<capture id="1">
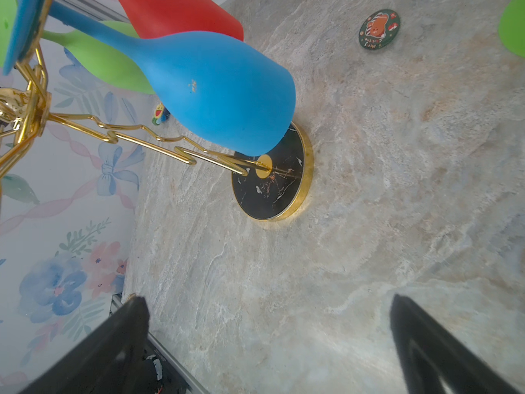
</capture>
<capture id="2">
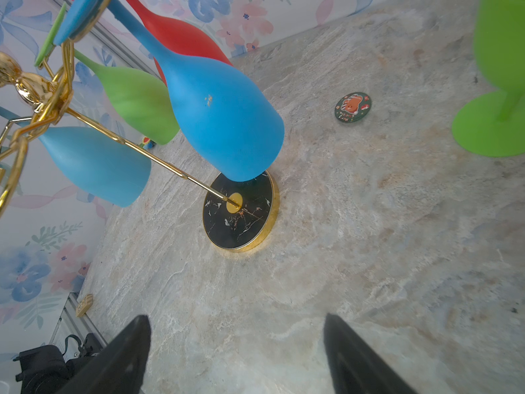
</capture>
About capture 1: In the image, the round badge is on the right.
